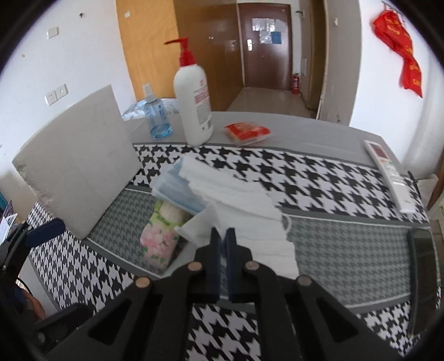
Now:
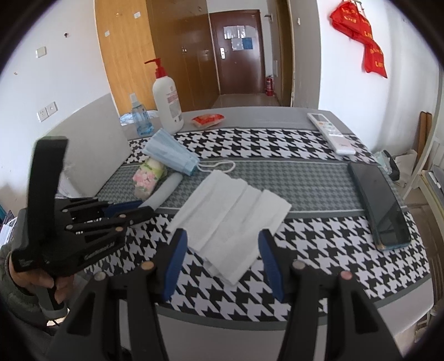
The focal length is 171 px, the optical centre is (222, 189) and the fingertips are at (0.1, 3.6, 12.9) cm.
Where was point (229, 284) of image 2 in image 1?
out of view
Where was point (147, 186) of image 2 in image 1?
[164, 254]
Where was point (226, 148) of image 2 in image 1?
[276, 187]
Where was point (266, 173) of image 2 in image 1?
[331, 243]
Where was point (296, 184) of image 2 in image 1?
[361, 263]
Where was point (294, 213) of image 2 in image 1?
[355, 308]
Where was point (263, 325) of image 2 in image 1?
out of view
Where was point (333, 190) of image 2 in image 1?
[393, 270]
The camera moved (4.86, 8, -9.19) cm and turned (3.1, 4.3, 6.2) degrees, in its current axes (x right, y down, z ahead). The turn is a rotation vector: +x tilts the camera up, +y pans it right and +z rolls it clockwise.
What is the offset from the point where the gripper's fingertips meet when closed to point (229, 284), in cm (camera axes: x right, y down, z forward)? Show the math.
In image 1: out of view, so can't triangulate
Depth ~ 14.5 cm
Right of the camera ~ 0.7 cm
Down from the camera ~ 9.1 cm
From the fingertips = (right, down, depth) - fingertips = (0.7, 9.1, 14.5) - (0.1, 3.6, 12.9) = (0.6, 5.5, 1.6) cm
Between the fingers? no
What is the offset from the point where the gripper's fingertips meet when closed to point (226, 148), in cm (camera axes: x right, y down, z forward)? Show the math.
In image 1: (276, 187)
Lens distortion: small
Without the rotation = (276, 187) rotated by (-3.1, -4.3, -6.2) degrees = (262, 191)
Disparity in y = 191 - 148 = 43 px
Pixels from centre = 191 - 189 = 2 px
Depth = (focal length * move down - pixels from centre * move ahead) / disparity = (171 * 8 - 2 * (-9.19)) / 43 = (1368 - (-18.38)) / 43 = 1386.38 / 43 = 32.2 cm
Right of the camera ~ 0.7 cm
Down from the camera ~ -7.9 cm
From the fingertips = (right, down, depth) - fingertips = (0.7, -7.9, 32.2) - (0.1, 3.6, 12.9) = (0.6, -11.5, 19.3) cm
Between the fingers? no
